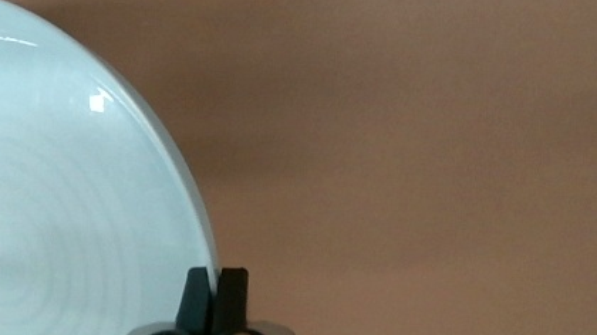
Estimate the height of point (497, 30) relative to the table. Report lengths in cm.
About 0.0 cm
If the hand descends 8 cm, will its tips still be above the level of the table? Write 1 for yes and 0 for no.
1
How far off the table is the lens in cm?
About 32.4 cm
